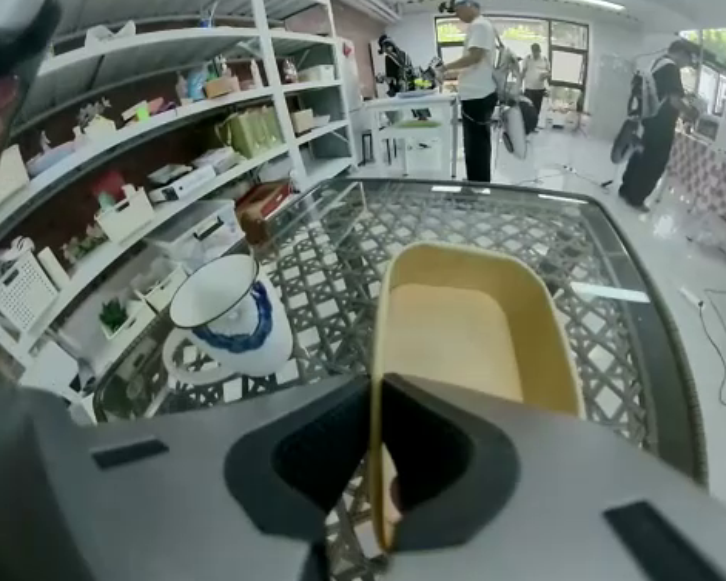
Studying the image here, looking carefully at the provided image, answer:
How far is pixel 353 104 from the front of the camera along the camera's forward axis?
2162 mm

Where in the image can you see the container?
(467, 329)

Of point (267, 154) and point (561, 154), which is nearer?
point (267, 154)

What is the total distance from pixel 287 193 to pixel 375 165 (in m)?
1.26

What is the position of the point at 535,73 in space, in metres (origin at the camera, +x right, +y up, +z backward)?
(3.137, 3.831, -2.466)

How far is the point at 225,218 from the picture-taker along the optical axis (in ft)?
3.74

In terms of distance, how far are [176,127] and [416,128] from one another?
1.72 m

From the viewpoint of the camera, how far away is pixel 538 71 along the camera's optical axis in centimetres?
242.3

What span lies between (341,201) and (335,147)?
248.5 cm

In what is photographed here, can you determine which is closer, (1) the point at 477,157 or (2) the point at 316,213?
(2) the point at 316,213

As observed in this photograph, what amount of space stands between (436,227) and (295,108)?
108.17 inches

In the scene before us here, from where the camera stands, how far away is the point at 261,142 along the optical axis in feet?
4.33

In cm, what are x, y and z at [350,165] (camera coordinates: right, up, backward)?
(-15.2, 142.2, -242.0)

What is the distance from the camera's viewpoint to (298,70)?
6.049 feet

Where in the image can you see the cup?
(230, 305)

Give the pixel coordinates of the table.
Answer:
(598, 316)

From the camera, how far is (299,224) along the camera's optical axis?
41.4cm

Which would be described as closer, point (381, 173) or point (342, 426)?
point (342, 426)

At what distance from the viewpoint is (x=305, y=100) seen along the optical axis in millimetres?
2062

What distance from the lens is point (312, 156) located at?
100.57 inches
